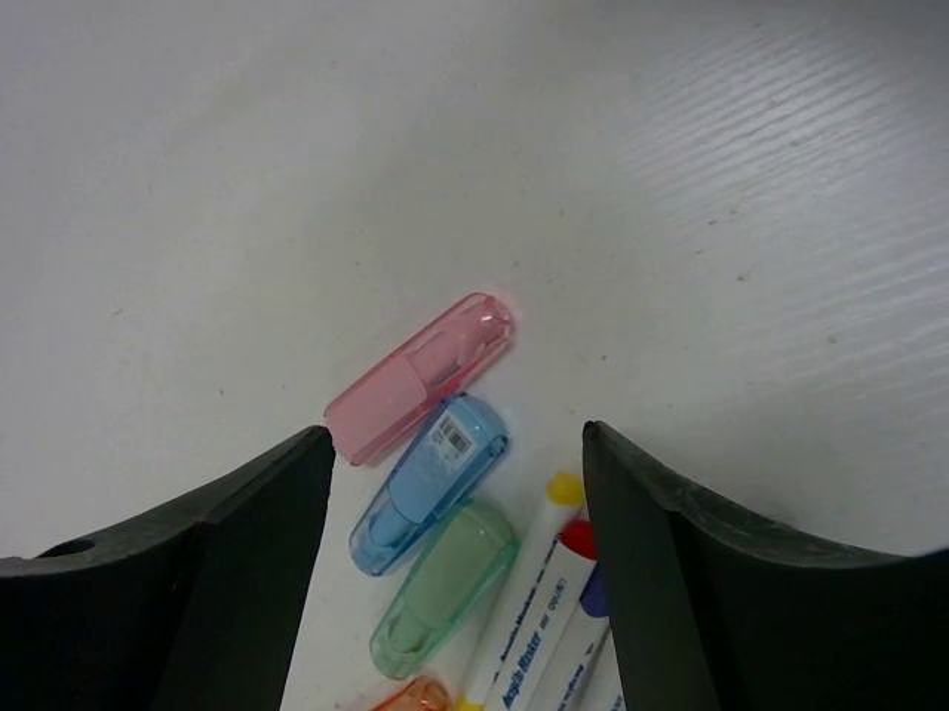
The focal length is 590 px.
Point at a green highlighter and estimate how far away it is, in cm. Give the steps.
Location: (469, 554)
Edge pixels: (410, 570), (467, 613)
Apparent span = √((467 − 410)² + (613 − 570)²) = 71 px
Actual span ≈ 2.5 cm
Distance = focal length × actual span / apparent span = 590 × 2.5 / 71 = 20.8 cm
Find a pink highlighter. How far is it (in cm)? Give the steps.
Location: (460, 344)
Edge pixels: (397, 349), (439, 401)
Apparent span = √((439 − 397)² + (401 − 349)²) = 67 px
Actual span ≈ 2.4 cm
Distance = focal length × actual span / apparent span = 590 × 2.4 / 67 = 21.1 cm
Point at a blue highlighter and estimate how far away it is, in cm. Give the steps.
Location: (463, 440)
Edge pixels: (397, 462), (449, 509)
Apparent span = √((449 − 397)² + (509 − 462)²) = 70 px
Actual span ≈ 2.5 cm
Distance = focal length × actual span / apparent span = 590 × 2.5 / 70 = 21.1 cm
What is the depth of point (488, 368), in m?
0.202
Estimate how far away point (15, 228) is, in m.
0.331
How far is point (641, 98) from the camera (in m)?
0.170
